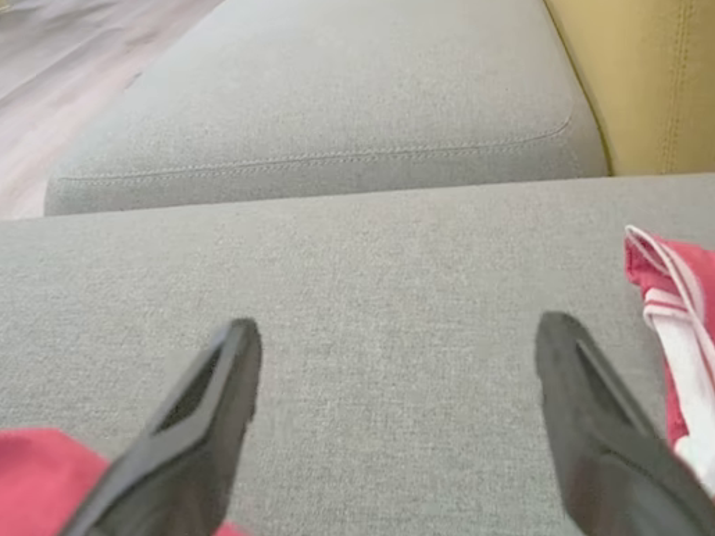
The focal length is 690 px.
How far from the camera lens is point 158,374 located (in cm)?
31.5

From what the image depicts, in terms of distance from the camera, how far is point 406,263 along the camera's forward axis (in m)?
0.365

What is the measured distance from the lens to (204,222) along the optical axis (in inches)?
18.16

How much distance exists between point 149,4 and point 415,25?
2705mm

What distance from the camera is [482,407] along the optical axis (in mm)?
268

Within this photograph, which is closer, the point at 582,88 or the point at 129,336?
the point at 129,336

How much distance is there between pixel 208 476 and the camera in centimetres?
8.6

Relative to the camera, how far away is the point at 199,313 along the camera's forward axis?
0.351 metres

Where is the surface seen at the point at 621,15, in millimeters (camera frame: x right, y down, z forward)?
(226, -216, 579)

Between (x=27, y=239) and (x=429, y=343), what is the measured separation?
324mm

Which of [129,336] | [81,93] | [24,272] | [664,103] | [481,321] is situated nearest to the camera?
[481,321]

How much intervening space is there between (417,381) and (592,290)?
0.101 metres

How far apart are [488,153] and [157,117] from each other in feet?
1.119

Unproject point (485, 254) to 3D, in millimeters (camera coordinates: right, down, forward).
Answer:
(68, -7, 362)

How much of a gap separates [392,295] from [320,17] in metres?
0.657

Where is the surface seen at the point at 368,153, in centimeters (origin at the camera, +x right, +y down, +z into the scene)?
(1.0, -10.3, 61.7)

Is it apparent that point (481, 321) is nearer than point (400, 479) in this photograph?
No

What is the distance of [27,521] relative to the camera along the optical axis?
17.7 centimetres

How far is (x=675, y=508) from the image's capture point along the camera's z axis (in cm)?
7.1

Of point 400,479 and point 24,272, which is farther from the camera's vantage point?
point 24,272

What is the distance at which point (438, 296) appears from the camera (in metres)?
0.333

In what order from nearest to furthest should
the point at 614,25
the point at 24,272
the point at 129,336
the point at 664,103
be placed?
1. the point at 129,336
2. the point at 24,272
3. the point at 664,103
4. the point at 614,25

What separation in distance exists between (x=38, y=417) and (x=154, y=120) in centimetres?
46.2
